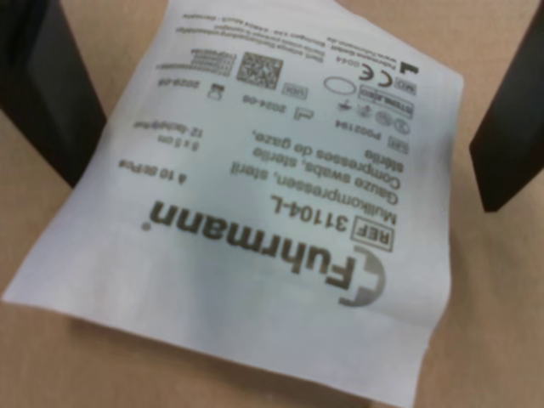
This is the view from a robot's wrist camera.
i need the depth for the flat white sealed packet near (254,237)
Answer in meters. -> ~0.093 m
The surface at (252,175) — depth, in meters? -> ~0.097 m
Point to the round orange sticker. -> I can't spot any round orange sticker.
